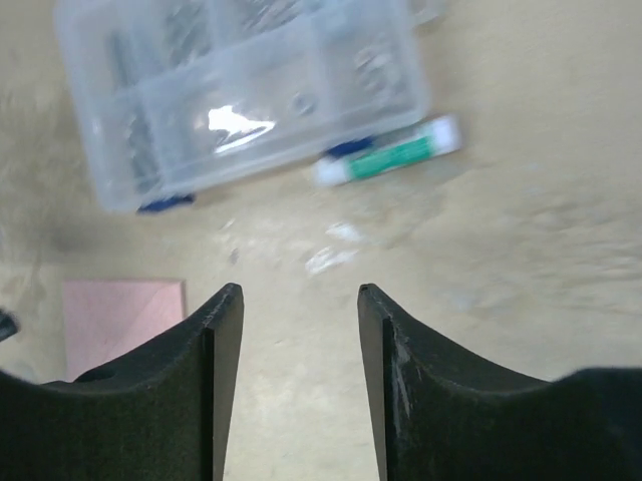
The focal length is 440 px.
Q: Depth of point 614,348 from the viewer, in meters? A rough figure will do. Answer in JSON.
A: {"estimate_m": 0.23}
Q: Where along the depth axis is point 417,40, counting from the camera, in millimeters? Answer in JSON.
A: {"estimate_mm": 248}
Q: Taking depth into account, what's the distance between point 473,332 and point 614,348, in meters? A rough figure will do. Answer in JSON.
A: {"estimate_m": 0.07}
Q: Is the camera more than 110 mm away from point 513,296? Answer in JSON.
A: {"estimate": true}
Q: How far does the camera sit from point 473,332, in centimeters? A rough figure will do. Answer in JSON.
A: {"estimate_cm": 25}
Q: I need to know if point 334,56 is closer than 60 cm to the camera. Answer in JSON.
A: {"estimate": true}
